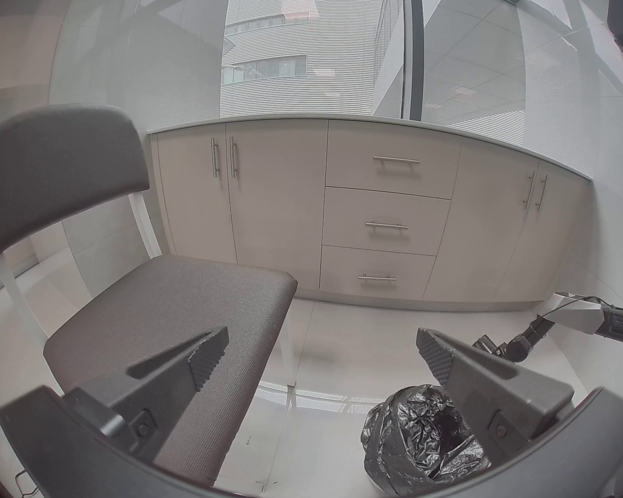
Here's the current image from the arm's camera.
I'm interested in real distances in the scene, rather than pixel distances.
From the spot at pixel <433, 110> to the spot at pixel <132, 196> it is 50.9 inches.
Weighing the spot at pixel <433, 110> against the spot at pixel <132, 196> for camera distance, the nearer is the spot at pixel <132, 196>.
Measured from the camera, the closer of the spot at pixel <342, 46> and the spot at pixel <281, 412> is the spot at pixel <281, 412>.
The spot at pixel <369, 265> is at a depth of 30.3 inches.
